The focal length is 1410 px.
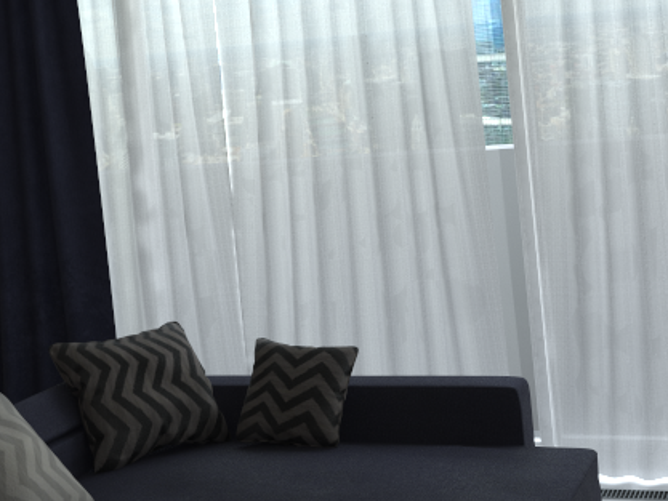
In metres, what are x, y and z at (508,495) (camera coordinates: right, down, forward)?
(0.53, 0.74, 4.52)

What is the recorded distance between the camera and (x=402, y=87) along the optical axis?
5686 millimetres

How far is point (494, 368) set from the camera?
18.9ft

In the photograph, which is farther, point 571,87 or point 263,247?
point 263,247

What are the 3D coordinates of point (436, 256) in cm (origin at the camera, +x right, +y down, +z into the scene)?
(41, 2, 579)

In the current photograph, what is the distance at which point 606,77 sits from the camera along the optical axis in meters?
5.39

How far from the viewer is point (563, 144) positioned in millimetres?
5518

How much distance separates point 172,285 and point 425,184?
3.97 ft

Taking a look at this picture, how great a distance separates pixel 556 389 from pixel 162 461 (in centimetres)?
157

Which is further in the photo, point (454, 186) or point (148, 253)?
point (148, 253)

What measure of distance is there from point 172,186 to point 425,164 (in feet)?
3.70

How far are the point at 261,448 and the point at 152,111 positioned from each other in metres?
1.70

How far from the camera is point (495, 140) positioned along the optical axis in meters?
5.72

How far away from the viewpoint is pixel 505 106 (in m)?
5.69

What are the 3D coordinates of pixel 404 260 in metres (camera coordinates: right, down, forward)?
(0.28, 0.03, 5.83)

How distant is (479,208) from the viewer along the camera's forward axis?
568 centimetres

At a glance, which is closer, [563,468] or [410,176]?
[563,468]

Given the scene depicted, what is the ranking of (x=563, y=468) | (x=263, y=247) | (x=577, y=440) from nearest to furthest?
(x=563, y=468) → (x=577, y=440) → (x=263, y=247)

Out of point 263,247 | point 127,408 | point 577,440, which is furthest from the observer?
point 263,247

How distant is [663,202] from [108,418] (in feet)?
7.21

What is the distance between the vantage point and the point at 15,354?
6363 mm

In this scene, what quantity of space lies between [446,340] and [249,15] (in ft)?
5.15

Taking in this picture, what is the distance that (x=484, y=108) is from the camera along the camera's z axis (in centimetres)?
572
